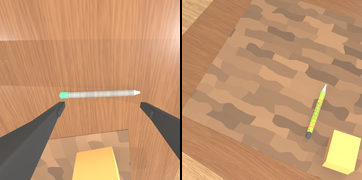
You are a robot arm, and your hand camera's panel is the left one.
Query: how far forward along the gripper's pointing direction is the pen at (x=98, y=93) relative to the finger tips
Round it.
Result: 0.02m.
